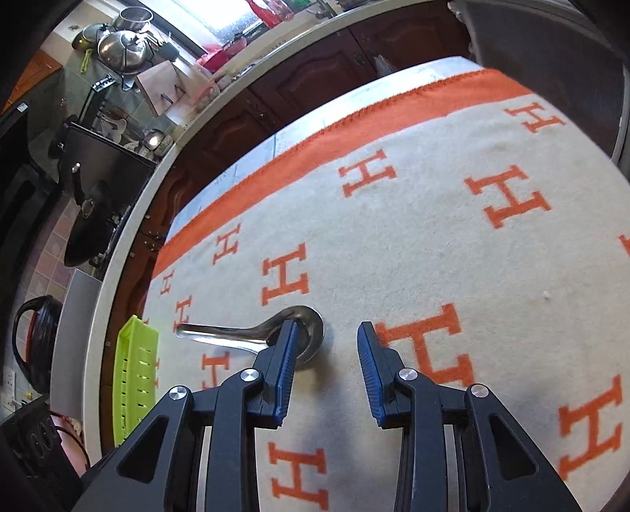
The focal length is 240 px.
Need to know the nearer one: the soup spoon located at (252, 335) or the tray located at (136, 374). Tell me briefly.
Going with the soup spoon.
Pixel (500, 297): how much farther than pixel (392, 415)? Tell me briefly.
My estimate is 3.3 cm.
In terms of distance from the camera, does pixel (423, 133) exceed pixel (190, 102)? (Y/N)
N
